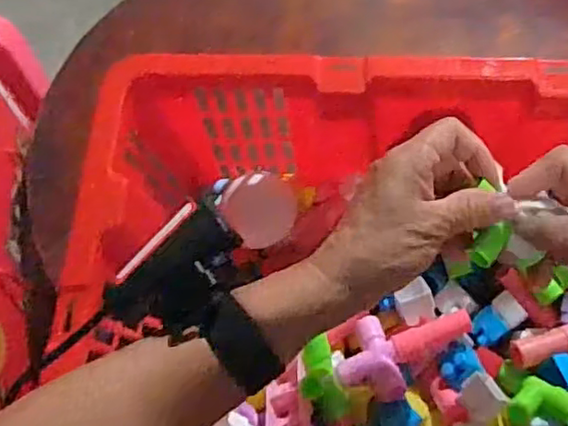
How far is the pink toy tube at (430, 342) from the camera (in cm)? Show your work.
Opposite edges: (392, 355), (471, 325)
True size ~ 5.9 cm
Apparent size = sqrt((471 - 392)**2 + (355 - 325)**2) = 85 px
Focal length ~ 620 px
Distance = focal length * true size / apparent size = 620 * 5.9 / 85 = 43.0 cm
